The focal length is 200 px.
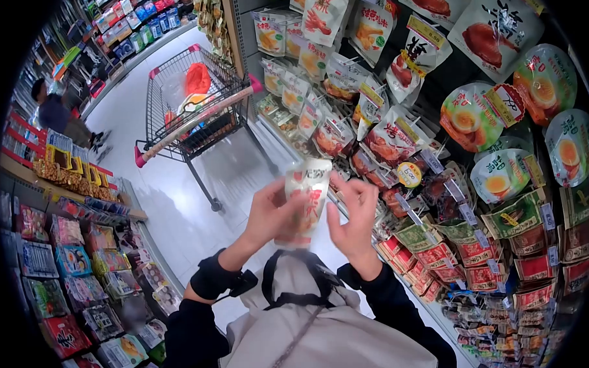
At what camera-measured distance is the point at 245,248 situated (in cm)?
28.0

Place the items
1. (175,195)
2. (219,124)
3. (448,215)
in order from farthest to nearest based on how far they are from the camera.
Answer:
(175,195) > (219,124) > (448,215)

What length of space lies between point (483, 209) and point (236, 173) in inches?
57.77

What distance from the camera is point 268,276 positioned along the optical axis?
455mm

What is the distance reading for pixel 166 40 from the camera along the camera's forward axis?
1.408m

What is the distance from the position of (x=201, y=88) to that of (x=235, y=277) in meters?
1.162

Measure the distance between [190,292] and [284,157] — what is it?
4.106 feet

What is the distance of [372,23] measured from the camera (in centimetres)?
40.2

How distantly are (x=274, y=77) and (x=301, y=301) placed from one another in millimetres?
1102

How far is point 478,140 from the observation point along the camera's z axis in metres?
0.356

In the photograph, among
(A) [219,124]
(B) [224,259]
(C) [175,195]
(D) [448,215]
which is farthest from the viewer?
(C) [175,195]

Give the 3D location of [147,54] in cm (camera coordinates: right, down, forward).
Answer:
(-162.0, -142.3, 136.7)

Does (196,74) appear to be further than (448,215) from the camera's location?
Yes

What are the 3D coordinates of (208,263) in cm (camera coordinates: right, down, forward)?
(-15.6, 14.2, 31.6)

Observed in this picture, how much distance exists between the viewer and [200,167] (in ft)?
4.680

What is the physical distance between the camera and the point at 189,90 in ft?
3.380

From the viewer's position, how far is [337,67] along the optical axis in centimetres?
59.6

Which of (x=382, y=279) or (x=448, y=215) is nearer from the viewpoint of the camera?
(x=382, y=279)

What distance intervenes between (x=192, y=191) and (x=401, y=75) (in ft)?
4.935

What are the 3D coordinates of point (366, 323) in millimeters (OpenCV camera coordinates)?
(111, 221, 242)

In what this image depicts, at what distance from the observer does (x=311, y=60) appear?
2.462 feet

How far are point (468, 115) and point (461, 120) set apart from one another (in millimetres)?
28
